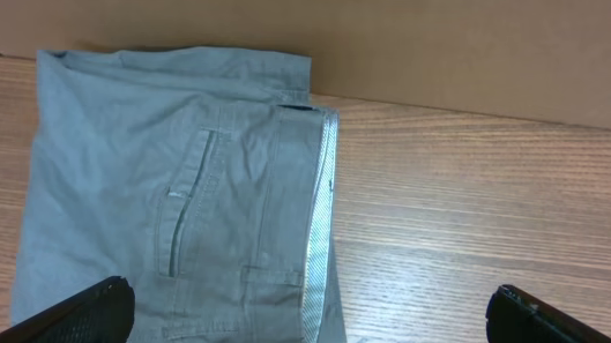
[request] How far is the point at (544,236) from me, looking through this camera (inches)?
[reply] I'd estimate 15.4 inches.
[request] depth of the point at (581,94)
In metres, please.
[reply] About 0.357 metres.
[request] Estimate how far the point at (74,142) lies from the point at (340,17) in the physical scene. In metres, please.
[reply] 0.250 metres
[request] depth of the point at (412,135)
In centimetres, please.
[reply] Approximately 42.5 centimetres.
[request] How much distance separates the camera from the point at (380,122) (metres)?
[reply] Somewhere near 0.429 metres.
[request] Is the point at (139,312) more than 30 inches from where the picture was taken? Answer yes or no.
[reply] no
